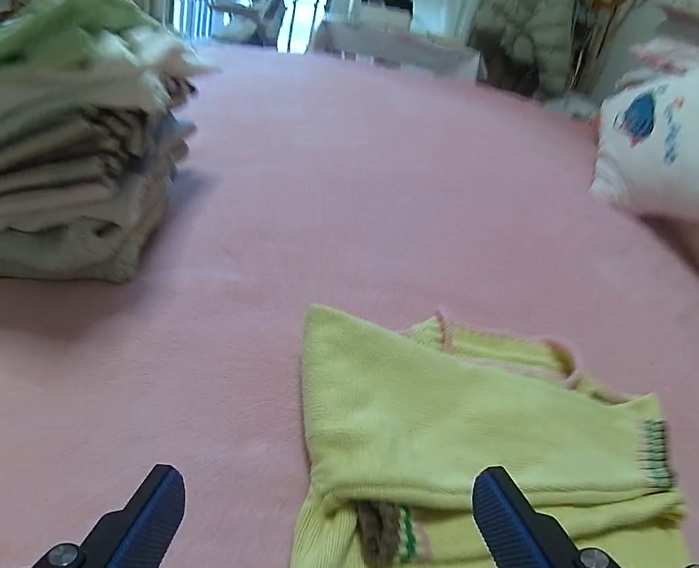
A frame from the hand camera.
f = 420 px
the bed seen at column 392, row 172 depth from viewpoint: 54.0 cm
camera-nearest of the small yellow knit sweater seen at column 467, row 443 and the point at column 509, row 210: the small yellow knit sweater seen at column 467, row 443
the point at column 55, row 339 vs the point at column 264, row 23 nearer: the point at column 55, row 339
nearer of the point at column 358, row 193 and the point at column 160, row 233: the point at column 160, row 233
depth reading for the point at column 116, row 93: 21.0 cm
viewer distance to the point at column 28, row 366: 21.4 cm
